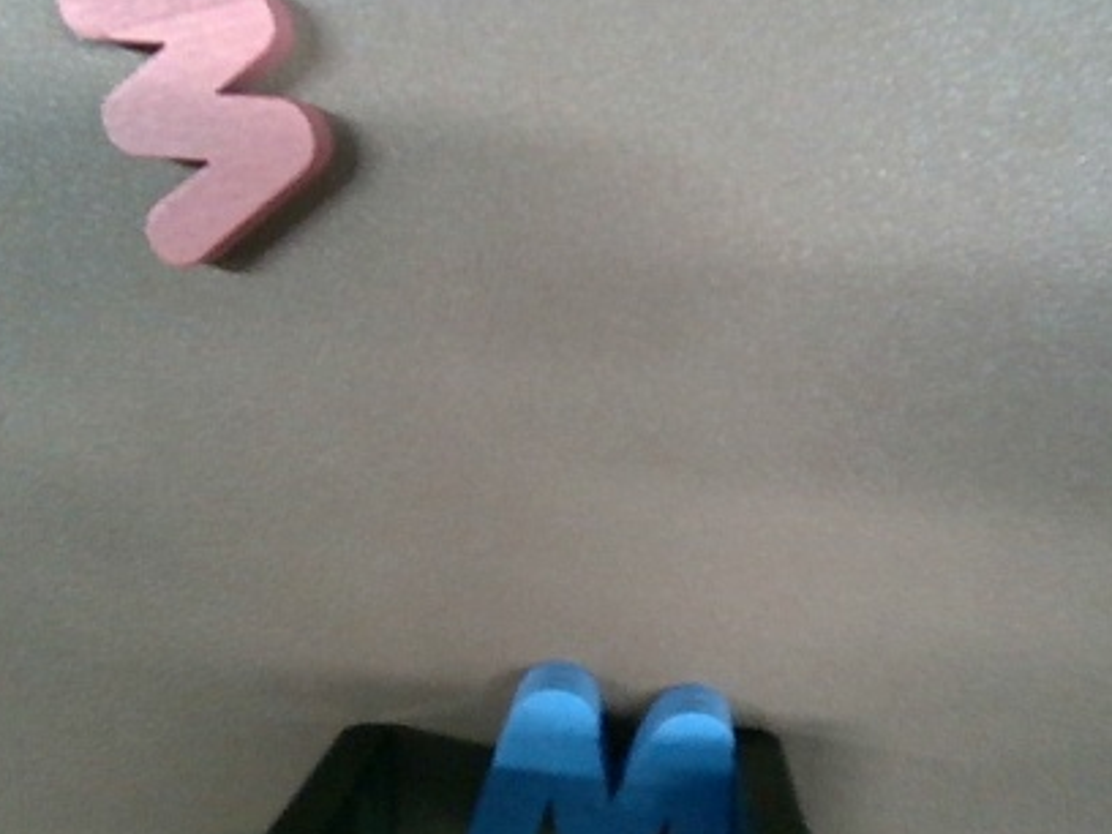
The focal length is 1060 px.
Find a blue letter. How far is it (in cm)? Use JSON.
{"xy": [680, 778], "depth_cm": 14.3}
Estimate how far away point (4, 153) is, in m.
0.133
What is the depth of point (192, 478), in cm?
14.3
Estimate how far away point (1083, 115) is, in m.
0.132
